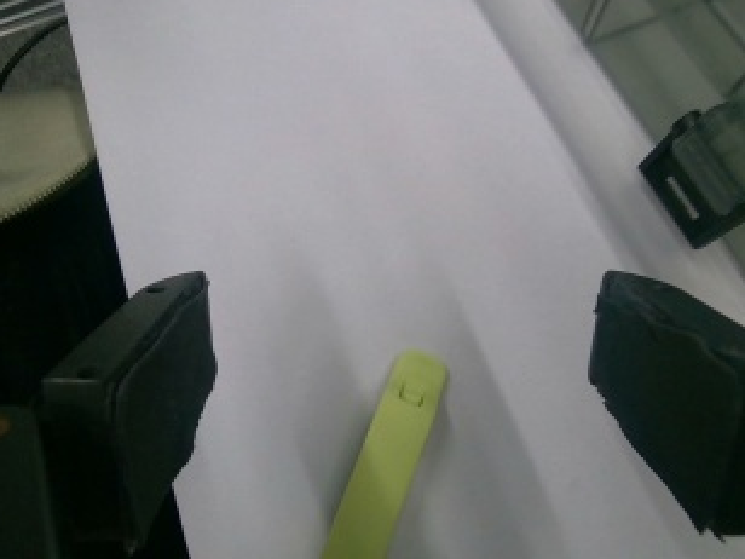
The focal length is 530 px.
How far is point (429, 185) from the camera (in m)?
0.150
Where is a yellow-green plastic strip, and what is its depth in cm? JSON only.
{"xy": [388, 460], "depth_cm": 11.6}
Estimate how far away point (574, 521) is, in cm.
12.1
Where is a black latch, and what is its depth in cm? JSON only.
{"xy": [707, 180], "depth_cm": 11.8}
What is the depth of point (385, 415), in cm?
12.0
